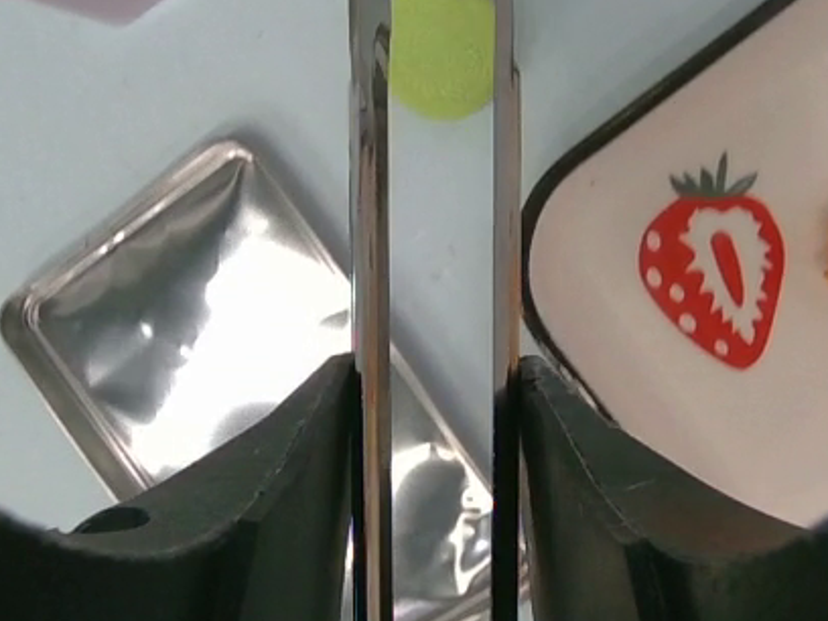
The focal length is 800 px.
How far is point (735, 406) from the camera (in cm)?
26.5
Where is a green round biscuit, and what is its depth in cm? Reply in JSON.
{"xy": [443, 15], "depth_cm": 25.5}
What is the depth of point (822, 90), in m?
0.247
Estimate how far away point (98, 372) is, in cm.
29.2
